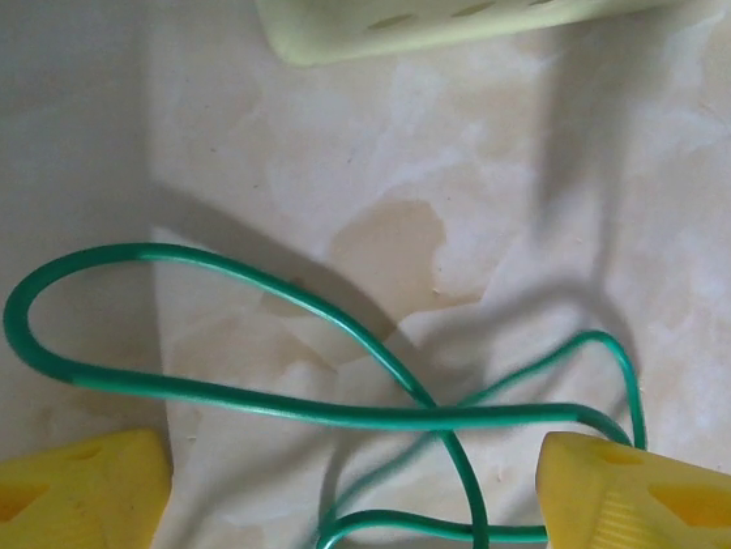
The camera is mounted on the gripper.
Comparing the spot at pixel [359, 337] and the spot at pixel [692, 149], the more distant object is the spot at pixel [692, 149].
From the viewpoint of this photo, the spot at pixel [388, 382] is eleven centimetres away.
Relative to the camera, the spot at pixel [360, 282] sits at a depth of ten centimetres.
